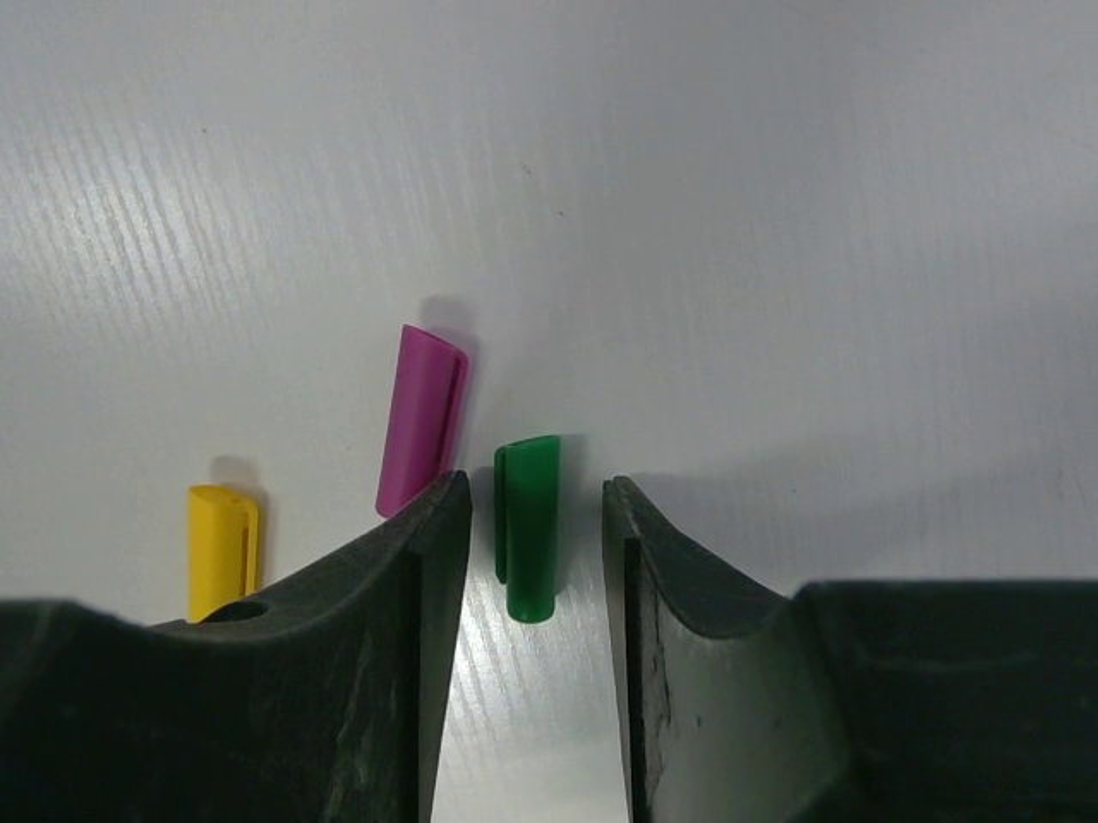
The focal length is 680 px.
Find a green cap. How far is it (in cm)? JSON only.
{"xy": [527, 463], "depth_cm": 14.3}
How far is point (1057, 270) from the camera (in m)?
0.137
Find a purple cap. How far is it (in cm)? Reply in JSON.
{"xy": [433, 367], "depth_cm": 14.0}
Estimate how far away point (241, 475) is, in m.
0.155
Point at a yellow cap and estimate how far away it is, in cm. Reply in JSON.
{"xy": [223, 515], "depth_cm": 14.9}
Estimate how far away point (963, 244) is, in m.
0.138
